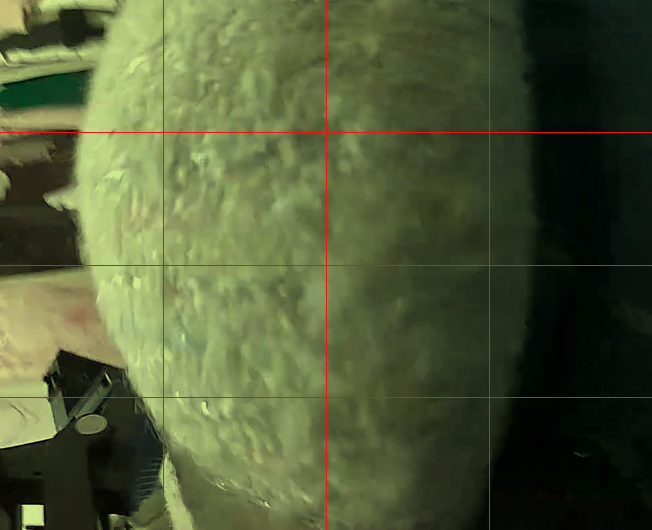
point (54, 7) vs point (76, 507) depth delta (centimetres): 124
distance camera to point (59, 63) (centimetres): 154
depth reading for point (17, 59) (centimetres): 142
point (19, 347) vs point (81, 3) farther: point (19, 347)
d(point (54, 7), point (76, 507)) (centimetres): 210
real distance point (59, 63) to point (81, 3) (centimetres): 35
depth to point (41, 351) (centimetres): 244
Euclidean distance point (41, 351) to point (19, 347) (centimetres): 20
